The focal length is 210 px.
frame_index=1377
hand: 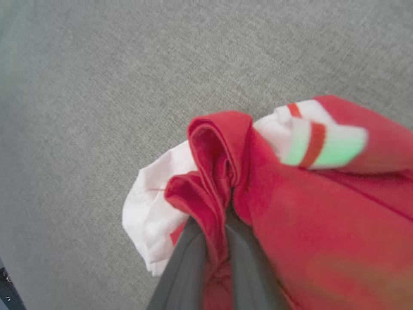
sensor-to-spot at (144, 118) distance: 12.4 centimetres
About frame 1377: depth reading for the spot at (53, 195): 14.5 centimetres
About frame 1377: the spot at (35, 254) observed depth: 15.1 centimetres
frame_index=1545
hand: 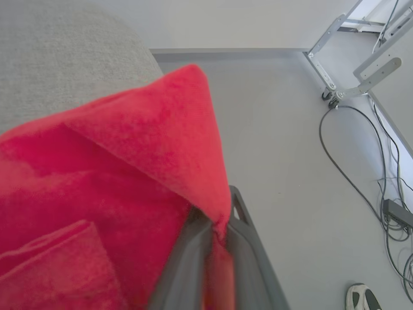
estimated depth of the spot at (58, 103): 18.8 centimetres
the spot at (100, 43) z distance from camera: 25.1 centimetres
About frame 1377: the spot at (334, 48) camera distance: 10.0 centimetres
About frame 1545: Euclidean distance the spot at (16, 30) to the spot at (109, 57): 9.2 centimetres
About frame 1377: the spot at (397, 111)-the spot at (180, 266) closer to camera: The spot at (180, 266)
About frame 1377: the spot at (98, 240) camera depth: 12.8 centimetres
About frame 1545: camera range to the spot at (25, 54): 20.3 centimetres
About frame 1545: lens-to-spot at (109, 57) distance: 24.2 centimetres
